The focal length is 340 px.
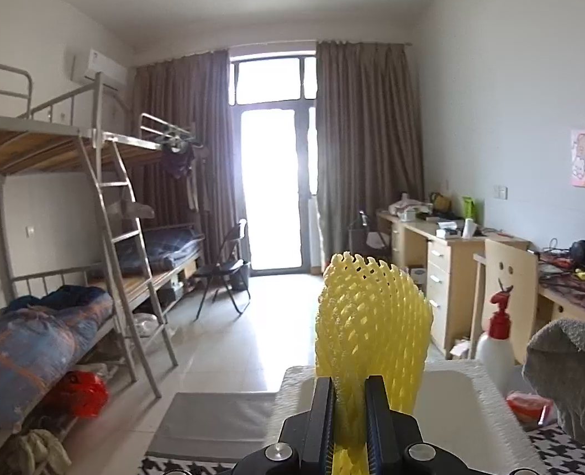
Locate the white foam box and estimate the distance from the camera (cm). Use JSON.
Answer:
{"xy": [462, 406], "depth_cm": 23.1}

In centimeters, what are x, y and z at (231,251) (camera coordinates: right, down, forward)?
(-58.6, 12.3, 322.5)

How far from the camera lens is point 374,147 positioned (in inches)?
142.56

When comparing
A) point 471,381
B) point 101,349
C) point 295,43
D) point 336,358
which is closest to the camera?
point 336,358

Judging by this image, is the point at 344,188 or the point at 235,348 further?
the point at 344,188

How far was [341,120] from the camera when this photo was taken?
3600 millimetres

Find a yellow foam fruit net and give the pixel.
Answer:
(372,334)

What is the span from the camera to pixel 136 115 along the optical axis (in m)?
3.63

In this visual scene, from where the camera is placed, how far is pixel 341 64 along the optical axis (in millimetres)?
3502

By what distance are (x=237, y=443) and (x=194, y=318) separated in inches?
102.02

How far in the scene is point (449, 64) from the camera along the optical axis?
2.63 meters

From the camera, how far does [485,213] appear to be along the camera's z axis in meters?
2.25

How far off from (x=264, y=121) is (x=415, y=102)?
1.71m

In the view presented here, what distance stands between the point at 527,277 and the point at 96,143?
6.961 feet

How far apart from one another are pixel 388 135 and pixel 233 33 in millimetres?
2191

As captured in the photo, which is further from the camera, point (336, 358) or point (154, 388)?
point (154, 388)

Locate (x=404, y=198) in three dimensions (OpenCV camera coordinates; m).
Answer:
(1.108, -0.416, 3.306)

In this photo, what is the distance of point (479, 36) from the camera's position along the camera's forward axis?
79.90 inches

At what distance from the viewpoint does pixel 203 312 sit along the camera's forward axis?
293.9 cm
